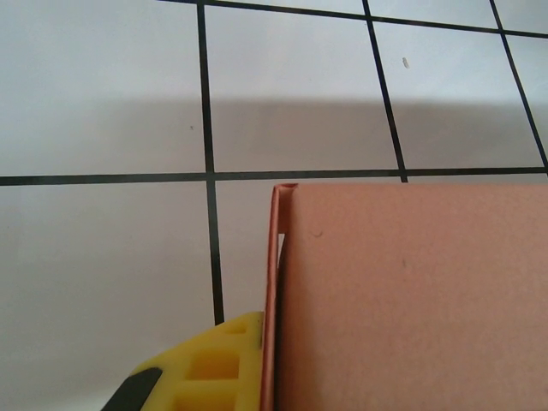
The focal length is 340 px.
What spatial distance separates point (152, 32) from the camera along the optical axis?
0.17m

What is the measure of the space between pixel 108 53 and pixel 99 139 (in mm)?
45

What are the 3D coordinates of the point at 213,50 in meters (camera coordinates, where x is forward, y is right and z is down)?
(0.173, -0.030, -0.080)

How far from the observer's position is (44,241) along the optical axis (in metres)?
0.13

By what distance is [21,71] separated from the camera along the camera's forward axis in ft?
0.49

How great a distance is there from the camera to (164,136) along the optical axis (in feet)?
0.51

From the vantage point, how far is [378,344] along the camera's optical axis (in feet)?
0.18

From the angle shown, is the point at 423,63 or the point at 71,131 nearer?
the point at 71,131

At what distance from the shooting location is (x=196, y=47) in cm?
17.1

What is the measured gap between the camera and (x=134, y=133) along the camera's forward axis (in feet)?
0.50

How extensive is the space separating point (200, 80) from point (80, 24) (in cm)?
6.2

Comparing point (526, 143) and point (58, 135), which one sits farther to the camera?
point (526, 143)

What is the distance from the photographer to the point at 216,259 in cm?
14.5

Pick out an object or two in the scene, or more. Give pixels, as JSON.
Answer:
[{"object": "broad box panel", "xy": [411, 300]}]

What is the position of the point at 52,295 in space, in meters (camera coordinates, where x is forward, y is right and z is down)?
(0.128, -0.084, 0.034)

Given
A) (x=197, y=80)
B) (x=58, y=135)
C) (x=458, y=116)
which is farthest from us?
(x=458, y=116)

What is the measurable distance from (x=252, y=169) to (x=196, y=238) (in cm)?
4.1
